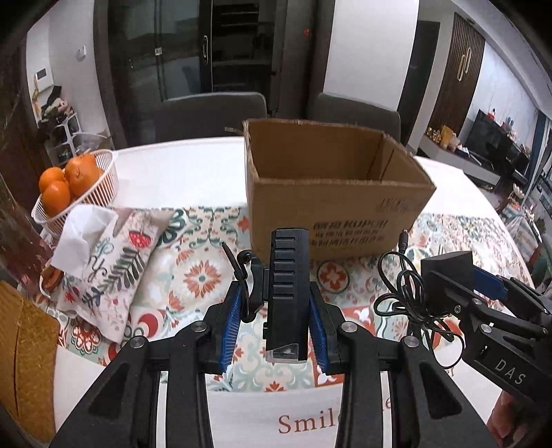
Prompt: Check whether the distance from the camera to the point at (260, 396) is below 0.3 meters. Return a boolean.
Response: True

Prompt: What is the depth value of the point at (142, 112)? Use m. Answer in a sentence.
Response: Relative to the camera, the point at (142, 112) sits at a depth of 1.187 meters.

Prompt: I need to know if the point at (260, 89) is closer than 1 meter to the camera. Return a boolean.
Response: False

Prompt: Which is closer to the camera if you compare the point at (198, 119) and the point at (135, 113)? Answer in a sentence.
Response: Looking at the point at (198, 119) and the point at (135, 113), the camera sits closer to the point at (198, 119).

Prompt: How far is the point at (235, 144) from me, looking through this camera? Use m. Answer in a sentence.
Response: The distance between the lens and the point at (235, 144) is 0.529 meters.

Prompt: Compute the norm of the vector from the point at (189, 251) to the point at (235, 144). Use m. Answer in a sentence.
Response: The straight-line distance between the point at (189, 251) and the point at (235, 144) is 0.350 meters.

Prompt: Tell me how far it is between the point at (135, 113) and the point at (260, 89). Use m. Answer in a sentence.
Response: The distance of the point at (135, 113) from the point at (260, 89) is about 2.087 meters.

Prompt: Does the point at (189, 251) fall at a range of less than 0.67 meters from the camera? Return a boolean.
Response: True

